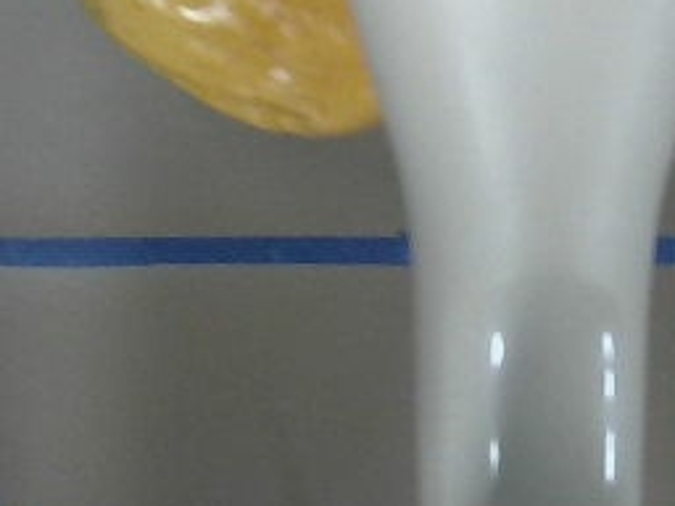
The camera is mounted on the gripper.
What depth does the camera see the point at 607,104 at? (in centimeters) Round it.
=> Roughly 11 cm from the viewpoint.
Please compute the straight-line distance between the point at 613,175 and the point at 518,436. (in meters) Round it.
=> 0.03 m or so.
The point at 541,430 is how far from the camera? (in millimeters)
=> The camera is 121 mm from the point at 541,430.
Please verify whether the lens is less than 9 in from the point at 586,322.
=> yes
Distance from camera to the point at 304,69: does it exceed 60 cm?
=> no
